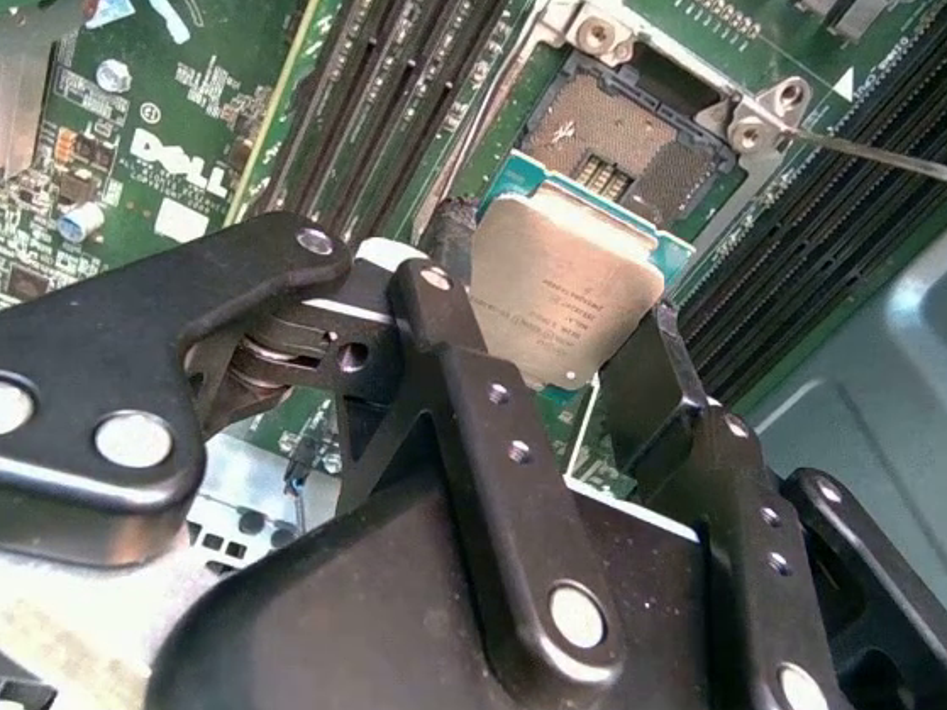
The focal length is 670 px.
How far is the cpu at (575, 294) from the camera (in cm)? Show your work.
Physical span ≈ 4.2 cm
Opposite edges: (472, 237), (635, 327)
Span in the image = √((635 - 472)² + (327 - 237)²) = 186 px
Depth = focal length × physical span / span in the image = 670 × 4.2 / 186 = 15.1 cm
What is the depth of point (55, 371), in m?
0.062
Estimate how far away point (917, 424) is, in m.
0.170
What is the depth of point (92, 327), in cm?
6.8
